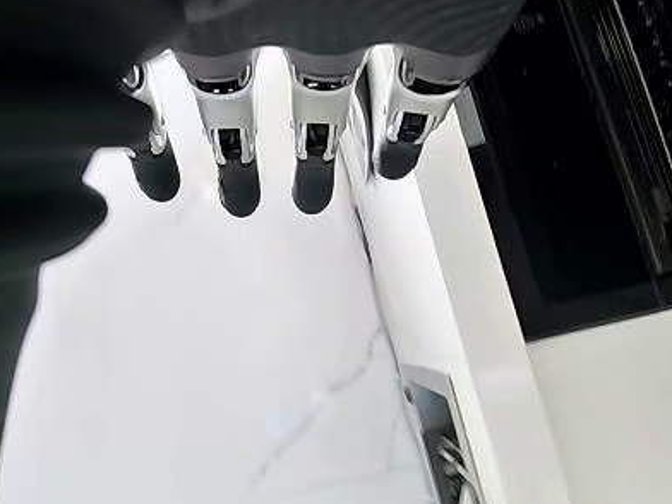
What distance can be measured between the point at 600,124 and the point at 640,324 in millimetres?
148

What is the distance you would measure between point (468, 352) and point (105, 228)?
0.770 meters

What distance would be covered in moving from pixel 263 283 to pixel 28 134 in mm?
862

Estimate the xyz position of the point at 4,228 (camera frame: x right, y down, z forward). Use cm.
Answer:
(-3.7, -0.3, 5.6)

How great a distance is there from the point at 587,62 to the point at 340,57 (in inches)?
15.87

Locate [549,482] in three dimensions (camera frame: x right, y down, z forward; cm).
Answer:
(13.4, 14.7, 35.5)

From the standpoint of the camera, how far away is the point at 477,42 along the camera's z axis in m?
0.096

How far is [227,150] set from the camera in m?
0.155

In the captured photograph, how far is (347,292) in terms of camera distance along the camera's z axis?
0.899m

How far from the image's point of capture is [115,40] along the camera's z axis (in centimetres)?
5.9

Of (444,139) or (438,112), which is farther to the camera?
(444,139)

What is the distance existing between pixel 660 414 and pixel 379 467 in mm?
532

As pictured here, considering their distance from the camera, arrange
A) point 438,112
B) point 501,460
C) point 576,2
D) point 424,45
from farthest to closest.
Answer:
1. point 576,2
2. point 501,460
3. point 438,112
4. point 424,45

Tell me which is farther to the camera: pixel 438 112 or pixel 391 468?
pixel 391 468

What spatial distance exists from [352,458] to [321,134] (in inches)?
31.13

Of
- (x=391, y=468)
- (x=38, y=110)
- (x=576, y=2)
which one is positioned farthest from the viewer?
(x=391, y=468)

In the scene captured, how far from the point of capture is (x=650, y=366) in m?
0.402

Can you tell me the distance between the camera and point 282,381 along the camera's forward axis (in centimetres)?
88.1

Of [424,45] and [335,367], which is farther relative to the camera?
[335,367]

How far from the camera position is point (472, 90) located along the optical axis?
42.6 cm

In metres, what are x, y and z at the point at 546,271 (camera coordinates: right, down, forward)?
(0.147, 0.016, 0.407)

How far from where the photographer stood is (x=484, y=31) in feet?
0.308

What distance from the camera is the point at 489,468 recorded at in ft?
1.185
